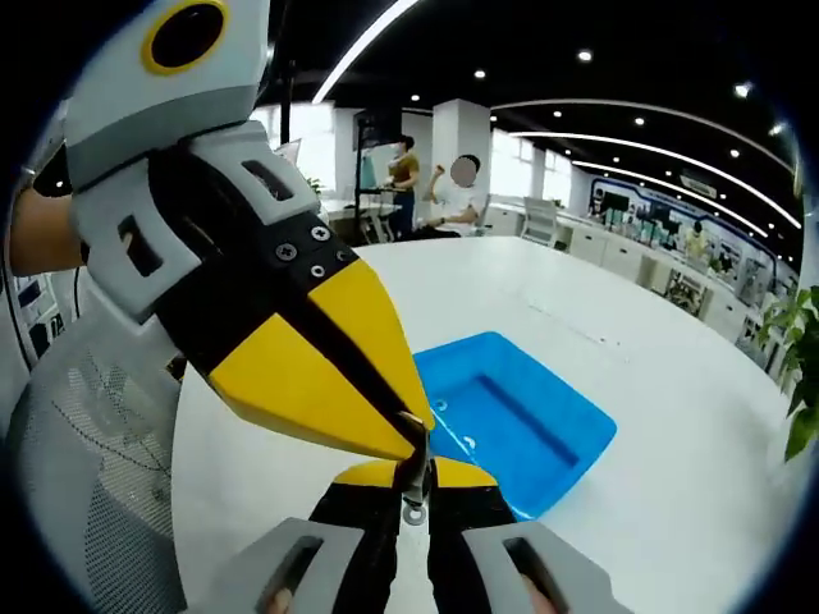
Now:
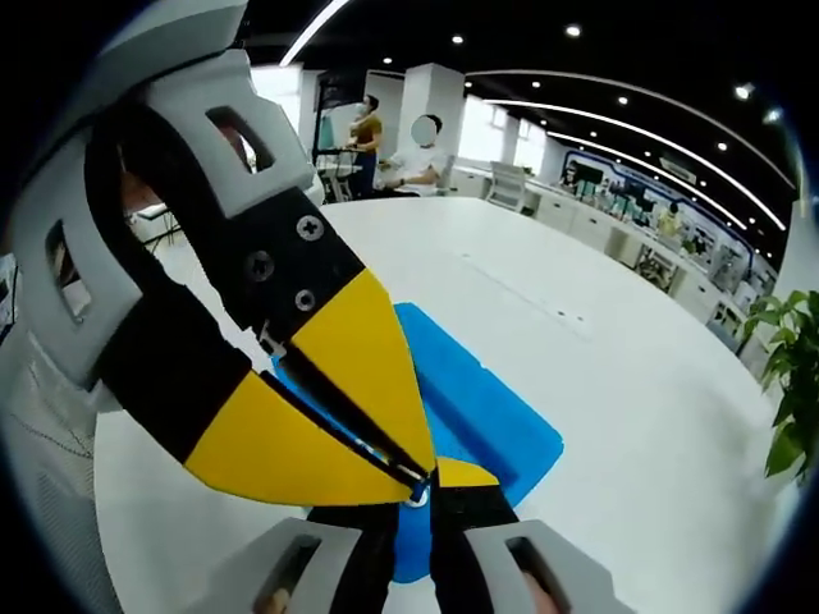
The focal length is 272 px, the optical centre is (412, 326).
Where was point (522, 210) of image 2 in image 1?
[555, 244]
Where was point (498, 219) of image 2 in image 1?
[533, 254]
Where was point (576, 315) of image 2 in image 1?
[615, 340]
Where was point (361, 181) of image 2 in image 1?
[401, 219]
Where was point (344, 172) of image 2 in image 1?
[386, 211]
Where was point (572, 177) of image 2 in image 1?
[600, 206]
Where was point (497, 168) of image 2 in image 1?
[529, 203]
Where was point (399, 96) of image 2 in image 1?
[430, 133]
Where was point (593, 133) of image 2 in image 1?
[615, 158]
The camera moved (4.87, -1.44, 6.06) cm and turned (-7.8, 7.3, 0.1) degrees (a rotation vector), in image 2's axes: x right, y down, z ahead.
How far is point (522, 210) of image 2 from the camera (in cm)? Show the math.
Same point in image 1: (555, 244)
Lens distortion: too large to triangulate
Estimated depth ≈ 241.4 cm
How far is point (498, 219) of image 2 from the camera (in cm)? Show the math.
Same point in image 1: (533, 254)
Lens distortion: too large to triangulate
Estimated depth ≈ 76.1 cm
